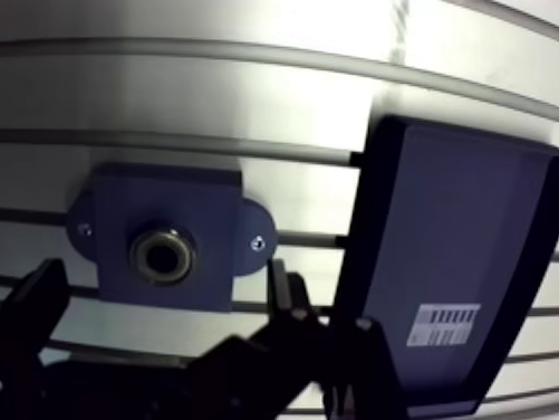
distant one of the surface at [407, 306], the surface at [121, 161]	The surface at [407, 306]
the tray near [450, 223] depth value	24.3 cm
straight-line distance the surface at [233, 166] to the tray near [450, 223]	13.2 cm
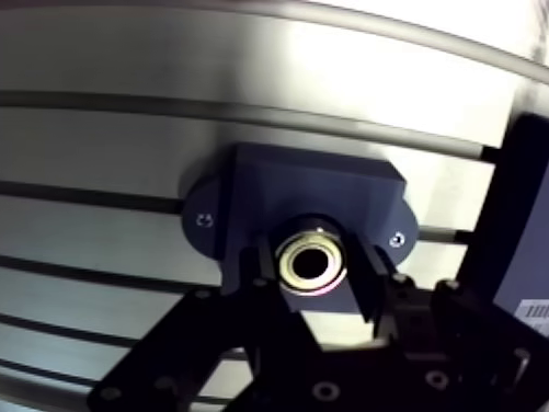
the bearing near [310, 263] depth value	18.3 cm
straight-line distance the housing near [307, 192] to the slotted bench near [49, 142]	12.6 cm
